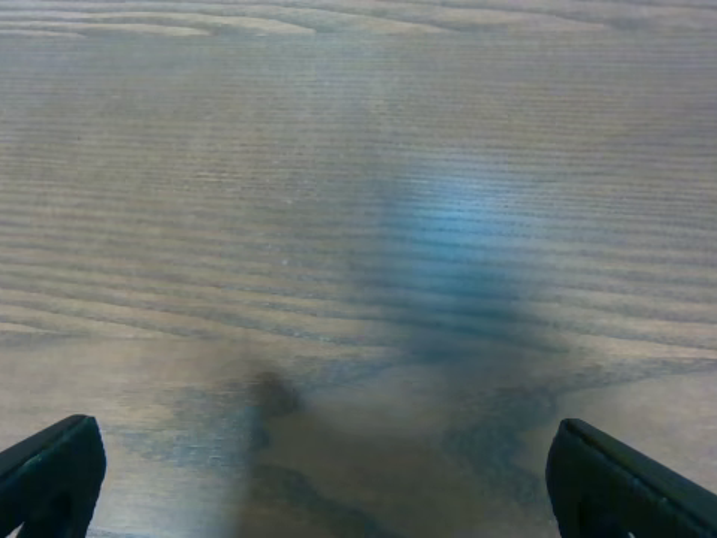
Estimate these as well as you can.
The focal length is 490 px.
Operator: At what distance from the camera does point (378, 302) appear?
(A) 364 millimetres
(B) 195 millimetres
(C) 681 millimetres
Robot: (B) 195 millimetres
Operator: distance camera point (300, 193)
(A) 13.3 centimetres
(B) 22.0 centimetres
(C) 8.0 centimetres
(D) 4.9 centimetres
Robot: (B) 22.0 centimetres
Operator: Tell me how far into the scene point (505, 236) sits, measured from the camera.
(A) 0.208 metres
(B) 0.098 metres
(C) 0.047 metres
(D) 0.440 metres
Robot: (A) 0.208 metres
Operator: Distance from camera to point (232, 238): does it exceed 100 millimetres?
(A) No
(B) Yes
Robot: (B) Yes
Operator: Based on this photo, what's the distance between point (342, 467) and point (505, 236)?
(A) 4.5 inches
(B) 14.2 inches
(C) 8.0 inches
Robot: (A) 4.5 inches
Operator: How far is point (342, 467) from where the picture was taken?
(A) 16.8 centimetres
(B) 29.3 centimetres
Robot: (A) 16.8 centimetres
